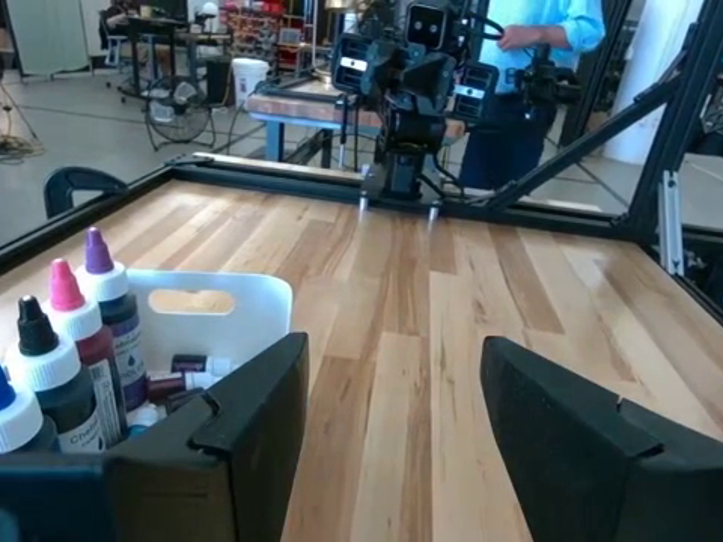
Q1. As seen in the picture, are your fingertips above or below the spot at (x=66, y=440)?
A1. In the picture, the fingertips are above the spot at (x=66, y=440).

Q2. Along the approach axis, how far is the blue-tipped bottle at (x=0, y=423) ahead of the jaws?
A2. 0.05 meters.

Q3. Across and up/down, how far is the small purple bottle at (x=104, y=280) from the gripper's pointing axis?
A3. The alignment correction needed for the small purple bottle at (x=104, y=280) in the gripper frame is 0.16 meters to the left and 0.04 meters down.

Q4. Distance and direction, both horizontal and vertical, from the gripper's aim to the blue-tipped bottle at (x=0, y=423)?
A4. I'd say 0.14 meters to the left and 0.06 meters down.

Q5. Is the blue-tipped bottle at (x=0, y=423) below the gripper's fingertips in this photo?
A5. Yes.

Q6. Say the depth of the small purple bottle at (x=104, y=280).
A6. The camera is 0.28 meters from the small purple bottle at (x=104, y=280).

